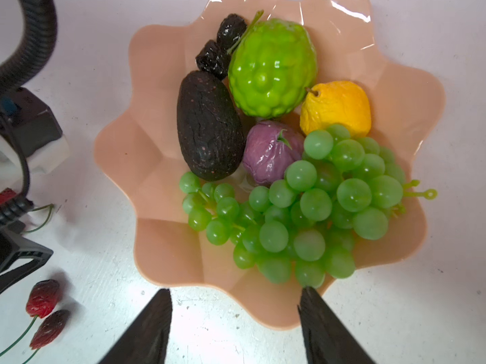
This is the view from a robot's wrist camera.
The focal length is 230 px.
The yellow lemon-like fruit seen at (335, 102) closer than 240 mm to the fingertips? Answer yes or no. Yes
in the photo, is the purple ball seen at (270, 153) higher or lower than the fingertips Higher
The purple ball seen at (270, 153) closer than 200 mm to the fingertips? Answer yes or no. Yes
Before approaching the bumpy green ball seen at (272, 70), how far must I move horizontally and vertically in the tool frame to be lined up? Right 27 mm, up 74 mm
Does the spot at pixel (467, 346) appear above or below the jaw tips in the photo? Below
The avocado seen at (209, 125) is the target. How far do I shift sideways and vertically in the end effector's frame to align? Left 19 mm, up 37 mm
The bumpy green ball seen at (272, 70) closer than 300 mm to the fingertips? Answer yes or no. Yes
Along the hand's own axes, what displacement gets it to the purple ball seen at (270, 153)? Right 27 mm, up 20 mm, forward 98 mm
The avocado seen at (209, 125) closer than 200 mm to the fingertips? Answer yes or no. Yes
